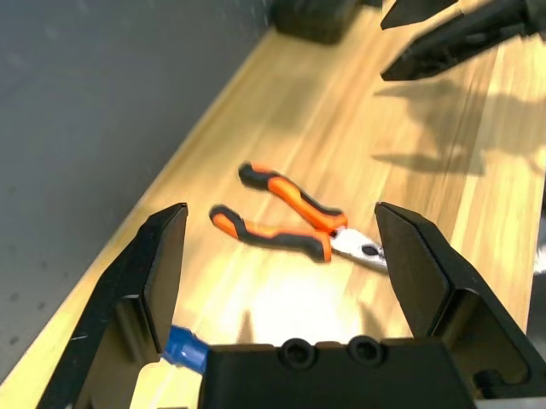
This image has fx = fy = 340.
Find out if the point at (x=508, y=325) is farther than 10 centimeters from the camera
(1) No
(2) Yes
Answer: 1
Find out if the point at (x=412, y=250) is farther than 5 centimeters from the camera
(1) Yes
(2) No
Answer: 1
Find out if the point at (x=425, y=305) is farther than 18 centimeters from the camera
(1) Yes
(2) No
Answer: 2
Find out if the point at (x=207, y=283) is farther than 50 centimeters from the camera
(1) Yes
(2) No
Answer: 2
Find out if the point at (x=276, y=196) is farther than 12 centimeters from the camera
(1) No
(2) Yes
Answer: 2
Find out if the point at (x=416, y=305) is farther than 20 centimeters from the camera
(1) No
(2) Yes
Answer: 1
